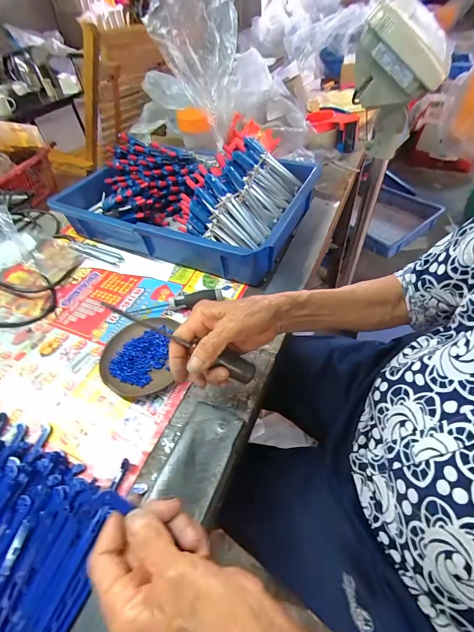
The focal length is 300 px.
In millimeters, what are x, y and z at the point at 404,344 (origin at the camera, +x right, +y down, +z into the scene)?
(245, 41, 435)

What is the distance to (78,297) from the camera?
19.11 inches

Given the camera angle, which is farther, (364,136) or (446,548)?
(364,136)

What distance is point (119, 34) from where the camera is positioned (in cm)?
111.3

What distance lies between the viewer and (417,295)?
0.33 meters

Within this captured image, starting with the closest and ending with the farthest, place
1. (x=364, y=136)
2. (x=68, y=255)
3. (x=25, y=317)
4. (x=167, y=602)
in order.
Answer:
1. (x=167, y=602)
2. (x=25, y=317)
3. (x=68, y=255)
4. (x=364, y=136)

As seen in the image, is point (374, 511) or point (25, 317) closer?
point (374, 511)

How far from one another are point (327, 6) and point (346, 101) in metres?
1.03

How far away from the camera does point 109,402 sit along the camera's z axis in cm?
35.9

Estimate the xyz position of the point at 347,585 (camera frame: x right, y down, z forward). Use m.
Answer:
(0.111, 0.272, 0.298)

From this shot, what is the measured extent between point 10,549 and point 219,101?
2.511 ft

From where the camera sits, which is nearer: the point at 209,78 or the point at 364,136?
the point at 209,78

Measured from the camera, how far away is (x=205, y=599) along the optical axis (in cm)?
15.5

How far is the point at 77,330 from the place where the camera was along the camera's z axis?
441 mm

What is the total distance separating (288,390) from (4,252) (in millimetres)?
581

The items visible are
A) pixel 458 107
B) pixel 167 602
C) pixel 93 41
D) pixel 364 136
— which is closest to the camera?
pixel 167 602

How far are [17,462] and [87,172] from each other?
58.32 inches

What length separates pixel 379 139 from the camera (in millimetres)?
671

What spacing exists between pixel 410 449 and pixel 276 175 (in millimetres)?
468

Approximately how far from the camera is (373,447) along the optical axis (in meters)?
0.31

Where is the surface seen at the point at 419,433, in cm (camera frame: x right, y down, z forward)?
(15.5, 9.9, 25.1)

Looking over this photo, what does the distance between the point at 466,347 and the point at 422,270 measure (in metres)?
0.13

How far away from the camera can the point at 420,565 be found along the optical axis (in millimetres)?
238
